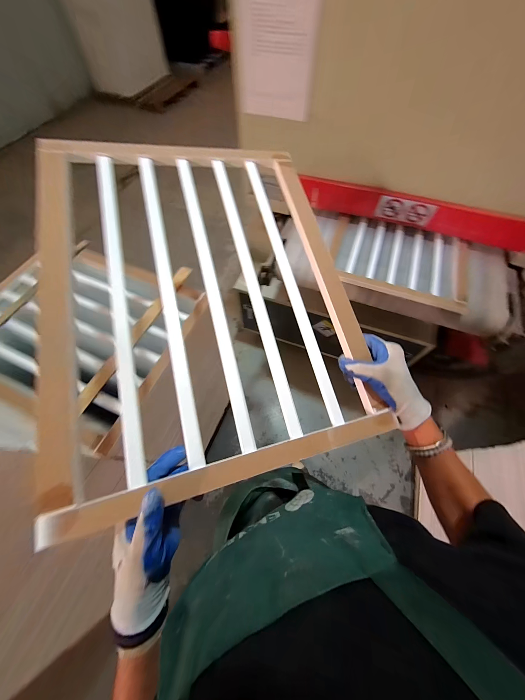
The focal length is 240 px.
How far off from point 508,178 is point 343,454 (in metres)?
1.447

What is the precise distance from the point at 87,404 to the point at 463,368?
1.880 metres

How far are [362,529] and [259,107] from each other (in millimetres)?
1150

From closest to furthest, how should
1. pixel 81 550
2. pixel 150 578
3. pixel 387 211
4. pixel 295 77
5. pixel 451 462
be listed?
1. pixel 150 578
2. pixel 451 462
3. pixel 81 550
4. pixel 295 77
5. pixel 387 211

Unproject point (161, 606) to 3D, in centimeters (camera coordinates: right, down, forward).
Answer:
(-12.3, 31.3, 29.3)

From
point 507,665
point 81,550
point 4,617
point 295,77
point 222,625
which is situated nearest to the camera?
point 507,665

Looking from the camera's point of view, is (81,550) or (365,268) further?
(365,268)

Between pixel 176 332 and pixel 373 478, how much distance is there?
1498 mm

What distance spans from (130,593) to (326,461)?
4.291 feet

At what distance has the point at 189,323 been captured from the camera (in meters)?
0.668

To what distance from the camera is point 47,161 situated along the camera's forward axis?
0.398 metres

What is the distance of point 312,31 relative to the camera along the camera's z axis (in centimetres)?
64.6

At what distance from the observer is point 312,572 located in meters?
0.226

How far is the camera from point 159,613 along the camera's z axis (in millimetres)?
290

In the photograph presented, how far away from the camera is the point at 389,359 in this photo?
1.200 feet

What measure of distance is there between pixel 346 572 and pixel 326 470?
1.313m

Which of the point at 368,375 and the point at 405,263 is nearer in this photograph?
the point at 368,375

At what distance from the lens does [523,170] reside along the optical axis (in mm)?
862

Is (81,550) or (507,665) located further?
(81,550)

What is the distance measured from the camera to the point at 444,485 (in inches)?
13.73

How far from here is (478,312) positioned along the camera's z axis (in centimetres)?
80.5

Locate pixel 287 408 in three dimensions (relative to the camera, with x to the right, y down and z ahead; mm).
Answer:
(36, 84, 346)

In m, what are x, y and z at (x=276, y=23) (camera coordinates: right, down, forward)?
(0.038, -0.879, 0.646)
